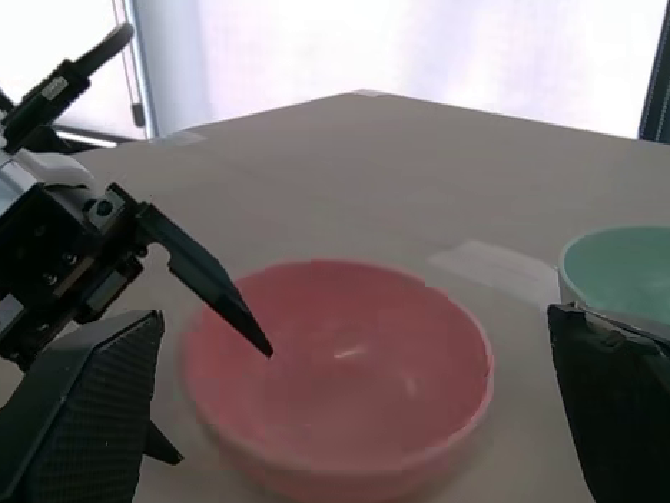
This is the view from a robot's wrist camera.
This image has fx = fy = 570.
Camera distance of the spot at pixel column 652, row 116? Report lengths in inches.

32.7 in.

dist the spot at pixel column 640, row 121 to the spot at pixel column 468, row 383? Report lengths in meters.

Close to 0.739 m.

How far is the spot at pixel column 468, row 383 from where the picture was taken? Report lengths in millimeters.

264 mm or so.

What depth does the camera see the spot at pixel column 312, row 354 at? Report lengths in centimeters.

About 30.5 cm.

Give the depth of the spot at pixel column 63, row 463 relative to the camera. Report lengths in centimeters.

It's roughly 6.2 cm from the lens.

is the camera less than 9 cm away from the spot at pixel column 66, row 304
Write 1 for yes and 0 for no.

0

